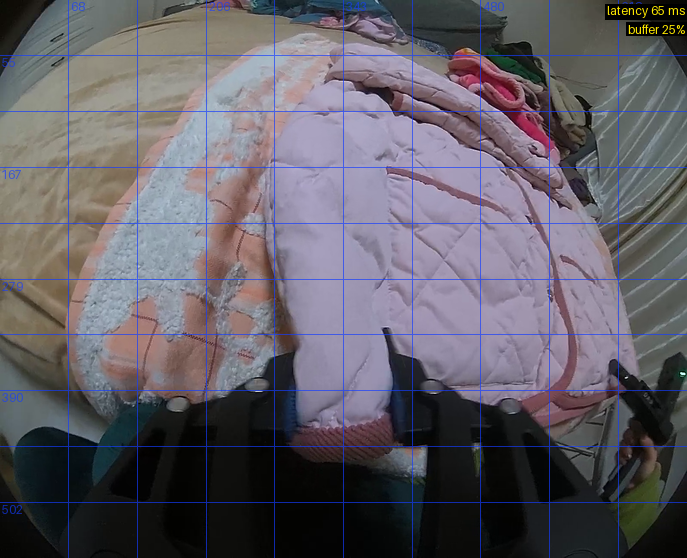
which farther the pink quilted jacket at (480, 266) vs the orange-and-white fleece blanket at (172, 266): the pink quilted jacket
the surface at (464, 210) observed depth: 19.4 cm
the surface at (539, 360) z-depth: 16.5 cm
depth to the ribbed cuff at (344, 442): 7.2 cm
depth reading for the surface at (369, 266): 13.2 cm
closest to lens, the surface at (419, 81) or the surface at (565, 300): the surface at (565, 300)
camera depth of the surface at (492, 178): 26.5 cm
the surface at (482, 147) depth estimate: 30.8 cm
